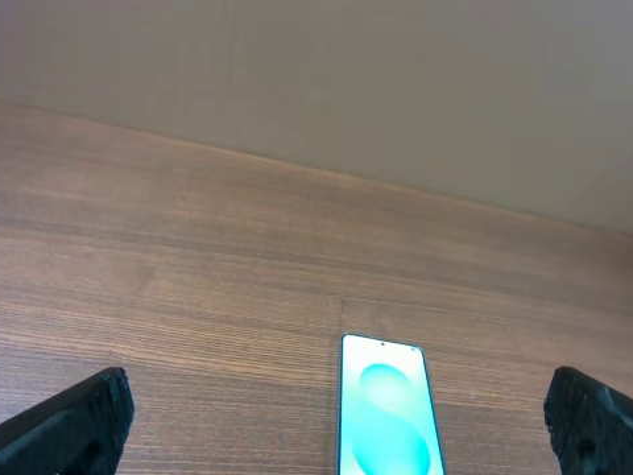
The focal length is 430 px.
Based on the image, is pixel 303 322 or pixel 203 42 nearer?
pixel 303 322

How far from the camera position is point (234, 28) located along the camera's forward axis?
1.740ft

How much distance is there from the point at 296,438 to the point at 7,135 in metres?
0.481

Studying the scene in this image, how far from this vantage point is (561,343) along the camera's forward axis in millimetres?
408

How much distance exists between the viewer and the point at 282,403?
29.0 centimetres

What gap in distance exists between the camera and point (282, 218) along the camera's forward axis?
0.490m

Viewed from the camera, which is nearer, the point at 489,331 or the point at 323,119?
the point at 489,331

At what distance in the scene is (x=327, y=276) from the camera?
41.9 centimetres

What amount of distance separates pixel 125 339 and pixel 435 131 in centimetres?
48.0

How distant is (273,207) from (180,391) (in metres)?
0.264

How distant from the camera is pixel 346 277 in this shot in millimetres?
423

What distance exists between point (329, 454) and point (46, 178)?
391 millimetres

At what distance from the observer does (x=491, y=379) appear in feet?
1.142

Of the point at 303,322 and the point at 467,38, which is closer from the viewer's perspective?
the point at 303,322

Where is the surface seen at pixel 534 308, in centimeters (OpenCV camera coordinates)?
(23.8, 7.7, 45.1)

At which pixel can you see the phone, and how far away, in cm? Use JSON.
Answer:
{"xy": [384, 404], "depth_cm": 29.6}

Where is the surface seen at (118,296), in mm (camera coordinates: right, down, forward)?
(-153, 46, 339)

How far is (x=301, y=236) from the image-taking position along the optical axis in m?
0.467
